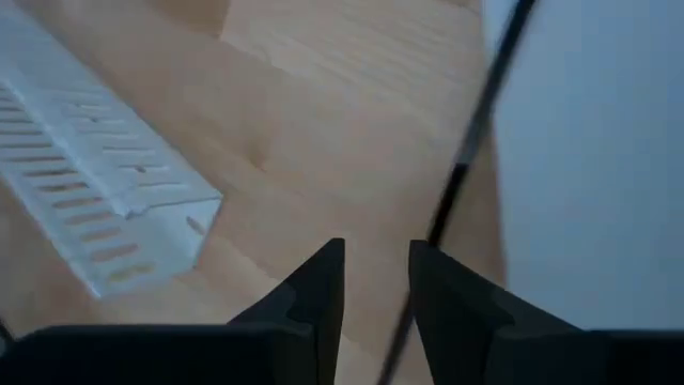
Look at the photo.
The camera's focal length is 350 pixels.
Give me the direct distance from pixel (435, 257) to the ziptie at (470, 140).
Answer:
Approximately 4.7 centimetres.
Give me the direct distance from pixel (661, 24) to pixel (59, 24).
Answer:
Approximately 31.7 centimetres.
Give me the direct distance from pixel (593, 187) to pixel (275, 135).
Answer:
Approximately 12.0 centimetres.
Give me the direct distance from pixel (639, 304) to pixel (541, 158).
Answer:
Approximately 4.8 centimetres.
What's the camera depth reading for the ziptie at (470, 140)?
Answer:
The camera is 11.6 centimetres from the ziptie at (470, 140).
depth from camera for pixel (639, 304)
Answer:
9.5 centimetres or so.
